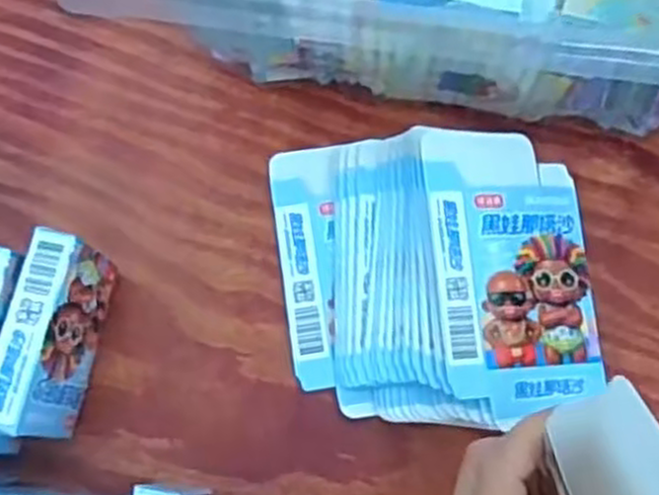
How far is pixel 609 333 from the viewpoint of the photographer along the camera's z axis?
0.406 metres

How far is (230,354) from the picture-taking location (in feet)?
1.333

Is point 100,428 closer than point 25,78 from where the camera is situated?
Yes

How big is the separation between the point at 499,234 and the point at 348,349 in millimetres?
95

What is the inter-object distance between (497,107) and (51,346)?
259 mm

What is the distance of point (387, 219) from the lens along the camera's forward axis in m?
0.404

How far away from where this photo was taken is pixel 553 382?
14.65 inches

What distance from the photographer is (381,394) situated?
38.9cm

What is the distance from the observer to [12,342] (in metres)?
0.346

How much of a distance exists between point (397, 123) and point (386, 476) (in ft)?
0.622

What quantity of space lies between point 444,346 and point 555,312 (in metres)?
0.061

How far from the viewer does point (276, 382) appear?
40.1 centimetres

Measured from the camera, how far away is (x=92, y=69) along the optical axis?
45.3cm

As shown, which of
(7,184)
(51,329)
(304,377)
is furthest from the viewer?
(7,184)

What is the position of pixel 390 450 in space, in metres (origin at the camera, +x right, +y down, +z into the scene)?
(0.030, 0.101, 0.390)

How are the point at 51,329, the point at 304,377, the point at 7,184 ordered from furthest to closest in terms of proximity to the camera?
1. the point at 7,184
2. the point at 304,377
3. the point at 51,329

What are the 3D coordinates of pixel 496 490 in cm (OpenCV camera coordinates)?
(5.9, 8.6, 27.7)

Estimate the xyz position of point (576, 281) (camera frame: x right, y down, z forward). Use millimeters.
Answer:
(124, 17, 390)

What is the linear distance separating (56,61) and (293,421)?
249mm

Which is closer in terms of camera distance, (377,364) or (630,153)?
(377,364)

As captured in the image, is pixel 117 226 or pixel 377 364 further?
pixel 117 226

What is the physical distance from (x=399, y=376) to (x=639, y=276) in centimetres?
14.4

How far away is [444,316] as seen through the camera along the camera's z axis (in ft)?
1.209
